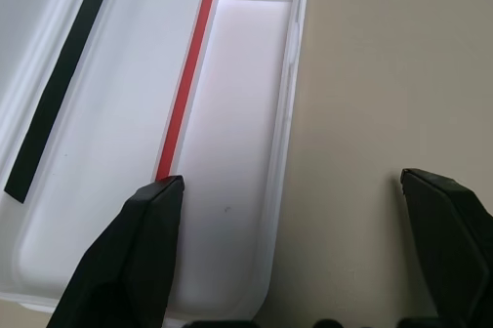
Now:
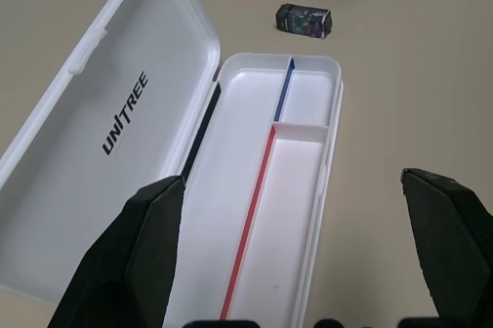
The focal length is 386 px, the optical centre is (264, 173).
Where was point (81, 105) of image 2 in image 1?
out of view
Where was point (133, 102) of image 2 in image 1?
out of view
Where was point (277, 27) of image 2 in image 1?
out of view
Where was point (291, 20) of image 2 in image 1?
out of view
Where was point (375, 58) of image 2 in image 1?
out of view
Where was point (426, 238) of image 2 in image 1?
on the gripper
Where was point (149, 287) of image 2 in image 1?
on the gripper
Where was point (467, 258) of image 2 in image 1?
on the gripper
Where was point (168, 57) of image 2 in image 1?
out of view
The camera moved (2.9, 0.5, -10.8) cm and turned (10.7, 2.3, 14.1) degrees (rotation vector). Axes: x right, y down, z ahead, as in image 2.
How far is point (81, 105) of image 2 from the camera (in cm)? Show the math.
In image 1: out of view, so can't triangulate
Depth ≈ 17.1 cm
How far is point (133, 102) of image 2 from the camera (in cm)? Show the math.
In image 1: out of view, so can't triangulate
Depth ≈ 20.4 cm
